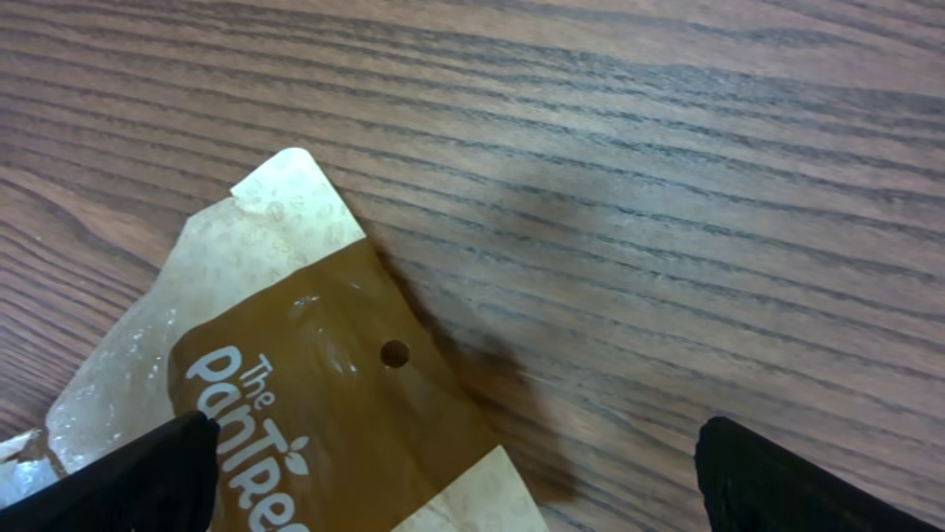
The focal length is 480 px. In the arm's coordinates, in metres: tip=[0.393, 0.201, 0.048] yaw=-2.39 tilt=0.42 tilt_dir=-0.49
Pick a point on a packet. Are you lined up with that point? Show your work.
Packet: pixel (270, 337)
Where the gripper would land: (492, 372)
Gap right in the picture ≈ -0.054 m
Gap up in the picture ≈ 0.014 m
Picture right, in the arm's axes = (cos(yaw), sin(yaw)) = (cos(-2.39), sin(-2.39)) = (-0.731, -0.683)
Picture up, in the arm's axes = (-sin(yaw), cos(yaw)) = (0.683, -0.731)
Move = gap right × picture right + gap up × picture up = -0.054 × (-0.731, -0.683) + 0.014 × (0.683, -0.731) = (0.049, 0.027) m
Target = tip + move = (0.393, 0.201) + (0.049, 0.027) = (0.442, 0.228) m
Length of the move = √(0.049² + 0.027²) = 0.056 m
Lined up (within 0.02 m)? 0.056 ≥ 0.02, so no
